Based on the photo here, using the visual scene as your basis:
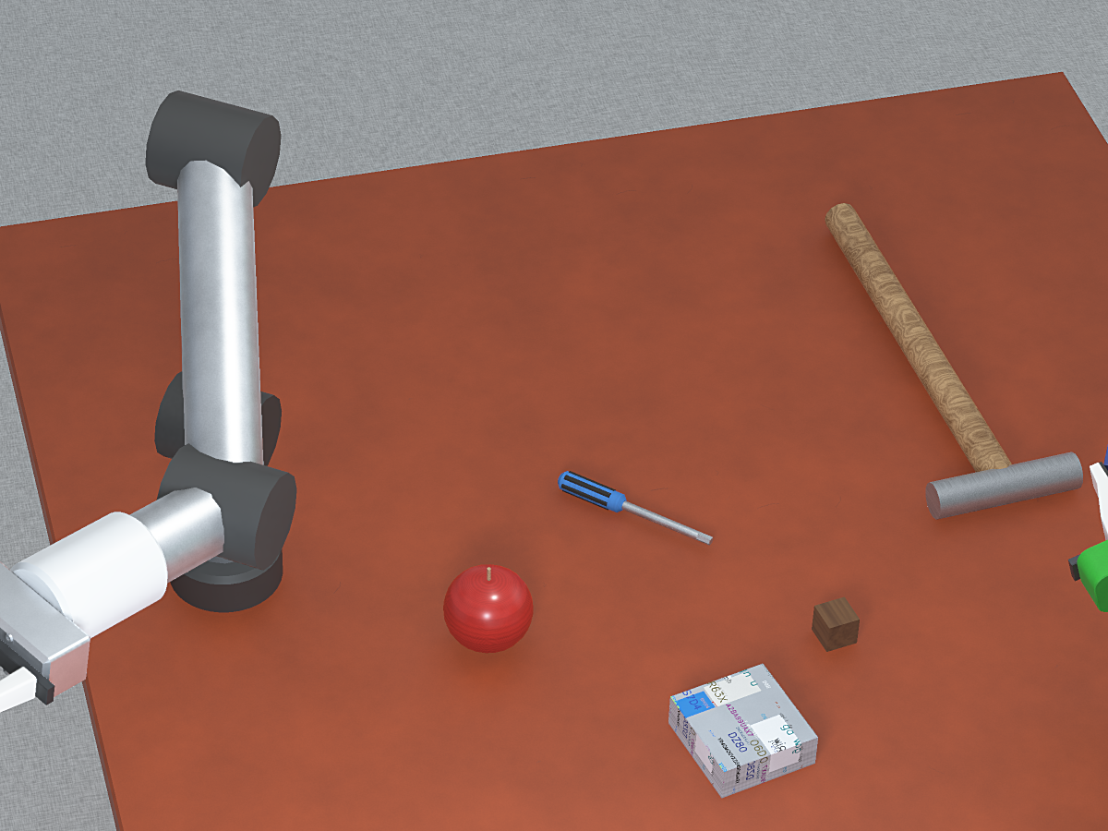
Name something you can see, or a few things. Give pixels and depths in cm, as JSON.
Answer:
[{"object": "screwdriver", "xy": [620, 503], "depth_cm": 243.8}, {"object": "block", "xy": [836, 624], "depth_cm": 234.0}]

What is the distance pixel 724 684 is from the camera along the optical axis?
2290 mm

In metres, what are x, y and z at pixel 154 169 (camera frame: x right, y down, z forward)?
(-0.247, -0.152, 2.142)

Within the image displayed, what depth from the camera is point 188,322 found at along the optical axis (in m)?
2.084

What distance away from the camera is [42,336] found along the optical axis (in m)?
2.569

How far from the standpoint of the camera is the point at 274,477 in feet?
6.638

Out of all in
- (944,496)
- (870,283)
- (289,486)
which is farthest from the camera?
(870,283)

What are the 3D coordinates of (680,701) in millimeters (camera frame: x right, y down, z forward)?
(83, 188, 2278)

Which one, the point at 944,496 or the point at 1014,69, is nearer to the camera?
the point at 944,496

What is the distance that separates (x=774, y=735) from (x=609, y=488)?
0.265 meters

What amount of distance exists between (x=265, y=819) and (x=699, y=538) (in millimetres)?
386

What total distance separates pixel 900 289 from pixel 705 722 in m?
0.474

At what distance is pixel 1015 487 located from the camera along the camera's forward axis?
2.448m

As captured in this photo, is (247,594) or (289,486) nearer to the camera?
(289,486)

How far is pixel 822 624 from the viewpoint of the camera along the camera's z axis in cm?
234.7

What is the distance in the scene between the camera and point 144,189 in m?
4.133

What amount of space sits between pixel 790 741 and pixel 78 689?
4.695ft

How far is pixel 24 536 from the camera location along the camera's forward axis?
3.694 metres
